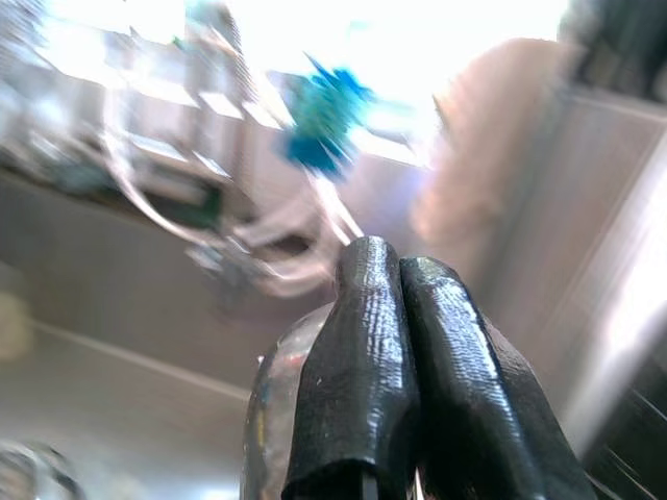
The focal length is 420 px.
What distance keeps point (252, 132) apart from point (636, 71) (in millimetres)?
374

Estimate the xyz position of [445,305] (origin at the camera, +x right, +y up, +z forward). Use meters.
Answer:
(0.018, -0.010, 0.068)

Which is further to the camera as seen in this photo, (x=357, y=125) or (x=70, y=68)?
(x=70, y=68)

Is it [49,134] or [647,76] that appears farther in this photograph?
[49,134]

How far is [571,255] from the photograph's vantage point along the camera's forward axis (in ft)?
0.740

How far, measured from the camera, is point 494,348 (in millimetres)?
63

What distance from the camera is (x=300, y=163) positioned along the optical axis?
14.00 inches

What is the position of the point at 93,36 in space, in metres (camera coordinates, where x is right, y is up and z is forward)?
(-0.313, 0.266, 0.543)

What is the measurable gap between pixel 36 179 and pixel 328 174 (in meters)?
0.404

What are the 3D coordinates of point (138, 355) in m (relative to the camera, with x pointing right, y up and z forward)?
(-0.277, -0.162, 0.589)

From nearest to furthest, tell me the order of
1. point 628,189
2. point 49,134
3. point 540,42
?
1. point 628,189
2. point 540,42
3. point 49,134

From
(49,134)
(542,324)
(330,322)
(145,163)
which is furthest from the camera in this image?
(49,134)

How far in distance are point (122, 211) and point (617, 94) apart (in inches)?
19.86

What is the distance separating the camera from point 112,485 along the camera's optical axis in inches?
17.52

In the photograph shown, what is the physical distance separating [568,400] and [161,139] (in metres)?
0.506

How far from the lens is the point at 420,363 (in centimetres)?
6.4

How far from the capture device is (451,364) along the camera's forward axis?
59 mm

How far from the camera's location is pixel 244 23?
380mm

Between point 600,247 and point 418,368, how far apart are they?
201mm

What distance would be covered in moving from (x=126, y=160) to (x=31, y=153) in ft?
0.514

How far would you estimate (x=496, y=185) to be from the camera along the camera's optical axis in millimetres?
329

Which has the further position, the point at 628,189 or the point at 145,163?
the point at 145,163

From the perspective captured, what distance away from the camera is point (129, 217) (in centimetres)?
50.6
